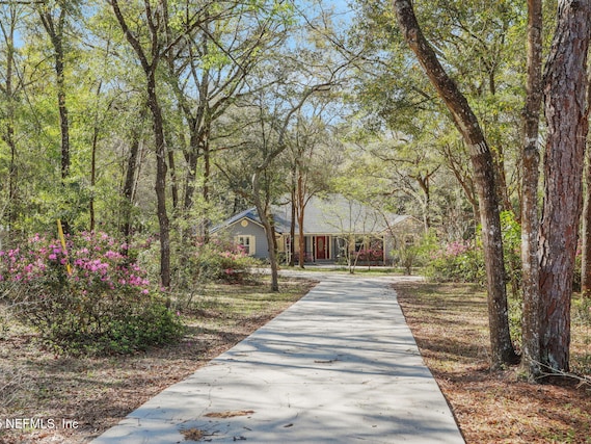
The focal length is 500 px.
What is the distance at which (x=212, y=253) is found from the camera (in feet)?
47.5

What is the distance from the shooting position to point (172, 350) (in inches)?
265

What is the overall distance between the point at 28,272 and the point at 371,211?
23.2m

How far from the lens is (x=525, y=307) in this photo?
4779 mm

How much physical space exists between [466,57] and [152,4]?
629 centimetres

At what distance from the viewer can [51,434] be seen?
12.1 feet

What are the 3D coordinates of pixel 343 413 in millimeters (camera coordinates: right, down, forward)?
(394, 1577, 4156)

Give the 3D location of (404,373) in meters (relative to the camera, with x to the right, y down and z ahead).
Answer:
(1.19, 1.66, 5.51)

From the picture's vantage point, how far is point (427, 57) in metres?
5.15

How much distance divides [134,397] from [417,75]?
8360mm

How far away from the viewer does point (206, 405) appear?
4.37m

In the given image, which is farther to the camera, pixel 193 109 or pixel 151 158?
pixel 151 158

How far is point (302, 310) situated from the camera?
36.9ft

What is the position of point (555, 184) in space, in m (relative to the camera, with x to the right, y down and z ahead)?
(2.35, -0.34, 4.56)

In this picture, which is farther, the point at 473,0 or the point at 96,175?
the point at 96,175

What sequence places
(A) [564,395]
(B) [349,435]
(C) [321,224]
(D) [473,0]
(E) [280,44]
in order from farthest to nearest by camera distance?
(C) [321,224]
(E) [280,44]
(D) [473,0]
(A) [564,395]
(B) [349,435]

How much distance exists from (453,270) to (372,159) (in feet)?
21.9

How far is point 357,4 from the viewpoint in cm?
955

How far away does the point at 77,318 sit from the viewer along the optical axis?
6.52 meters

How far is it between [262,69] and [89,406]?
11970 mm

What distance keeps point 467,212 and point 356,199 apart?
6.53 m

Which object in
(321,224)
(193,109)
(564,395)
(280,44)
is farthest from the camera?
(321,224)
